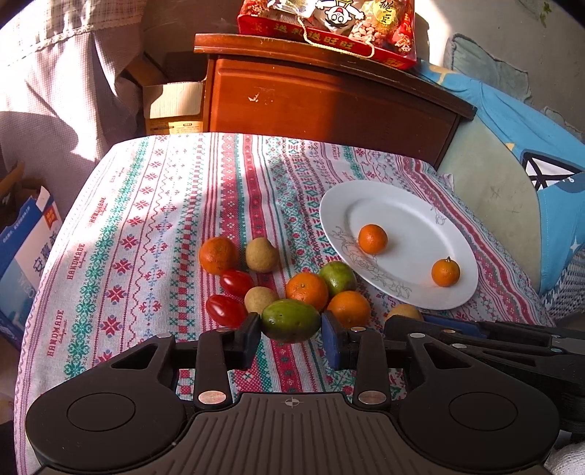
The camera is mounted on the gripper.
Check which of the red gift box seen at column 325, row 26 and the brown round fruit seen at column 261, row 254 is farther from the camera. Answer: the red gift box
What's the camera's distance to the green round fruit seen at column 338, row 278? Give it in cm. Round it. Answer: 21 centimeters
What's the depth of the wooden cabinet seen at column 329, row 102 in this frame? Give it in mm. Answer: 375 millimeters
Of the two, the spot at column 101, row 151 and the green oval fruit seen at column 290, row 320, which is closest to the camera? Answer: the green oval fruit seen at column 290, row 320
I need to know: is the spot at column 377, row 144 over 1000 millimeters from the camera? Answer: no
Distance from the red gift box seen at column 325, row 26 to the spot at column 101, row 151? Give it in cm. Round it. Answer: 52 centimeters
